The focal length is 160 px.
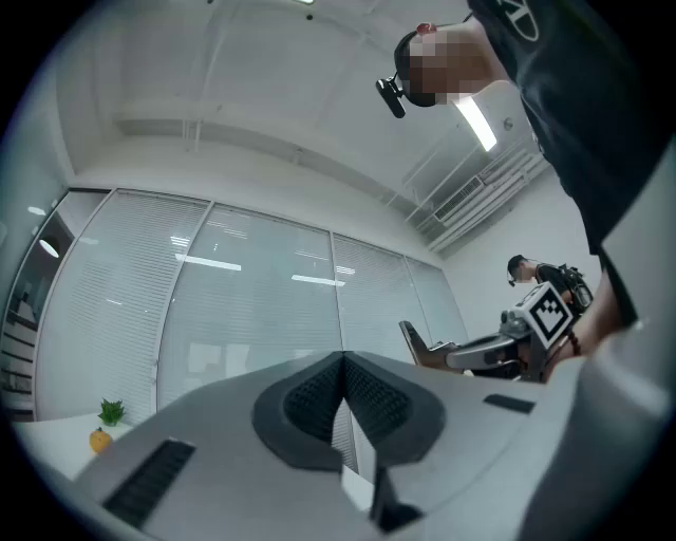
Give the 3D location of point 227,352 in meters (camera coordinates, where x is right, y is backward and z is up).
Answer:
(-0.630, -0.739, -0.459)

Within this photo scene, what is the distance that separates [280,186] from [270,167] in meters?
0.478

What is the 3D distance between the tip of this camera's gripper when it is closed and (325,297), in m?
1.172

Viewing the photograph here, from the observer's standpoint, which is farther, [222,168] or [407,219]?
[407,219]

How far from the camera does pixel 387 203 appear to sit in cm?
283.3

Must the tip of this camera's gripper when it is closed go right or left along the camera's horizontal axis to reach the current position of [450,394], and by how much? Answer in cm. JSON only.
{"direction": "right", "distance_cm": 3.8}

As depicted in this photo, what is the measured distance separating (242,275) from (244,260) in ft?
0.416

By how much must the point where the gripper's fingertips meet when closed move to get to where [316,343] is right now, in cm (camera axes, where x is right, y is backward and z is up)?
(-16.2, -91.7, -44.2)

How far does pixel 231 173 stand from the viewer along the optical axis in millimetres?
1477

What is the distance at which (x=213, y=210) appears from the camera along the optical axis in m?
1.139

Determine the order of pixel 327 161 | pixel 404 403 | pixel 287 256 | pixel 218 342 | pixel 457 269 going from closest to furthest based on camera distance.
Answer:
pixel 404 403, pixel 218 342, pixel 287 256, pixel 327 161, pixel 457 269

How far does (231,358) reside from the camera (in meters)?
0.734

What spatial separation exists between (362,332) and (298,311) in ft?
1.830

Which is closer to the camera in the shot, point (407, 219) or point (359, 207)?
point (359, 207)

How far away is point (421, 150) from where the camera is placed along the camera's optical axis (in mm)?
1914

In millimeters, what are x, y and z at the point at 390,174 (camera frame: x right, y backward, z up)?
(835, -2294, 1575)

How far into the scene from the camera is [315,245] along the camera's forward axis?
4.948ft

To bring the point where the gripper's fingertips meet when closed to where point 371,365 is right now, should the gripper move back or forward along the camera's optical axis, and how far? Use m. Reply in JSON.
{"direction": "back", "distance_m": 0.027}

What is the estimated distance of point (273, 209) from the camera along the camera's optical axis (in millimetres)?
1493

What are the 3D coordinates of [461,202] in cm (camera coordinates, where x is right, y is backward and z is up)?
(218.3, -230.9, 124.0)

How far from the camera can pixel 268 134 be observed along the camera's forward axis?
1.662 metres

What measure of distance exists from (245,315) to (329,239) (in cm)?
109.0

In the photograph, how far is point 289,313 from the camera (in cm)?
105.3

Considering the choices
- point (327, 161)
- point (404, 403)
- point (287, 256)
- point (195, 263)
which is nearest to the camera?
point (404, 403)

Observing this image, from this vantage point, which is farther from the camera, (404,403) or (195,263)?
(195,263)

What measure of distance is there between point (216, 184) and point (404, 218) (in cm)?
323.0

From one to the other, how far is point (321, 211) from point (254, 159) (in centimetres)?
131.2
